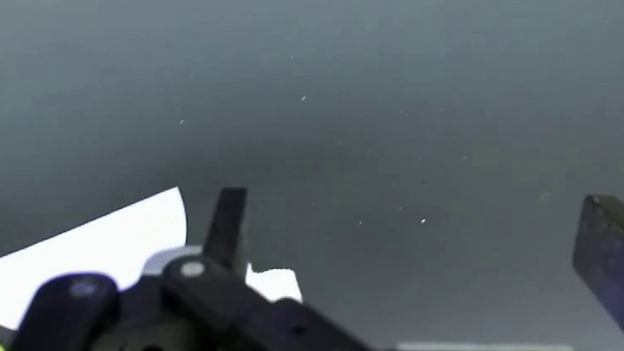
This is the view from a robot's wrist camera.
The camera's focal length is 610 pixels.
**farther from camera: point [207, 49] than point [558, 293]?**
no

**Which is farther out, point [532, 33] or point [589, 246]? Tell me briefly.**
It's point [532, 33].

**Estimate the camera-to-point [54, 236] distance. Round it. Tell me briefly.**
24 inches from the camera.

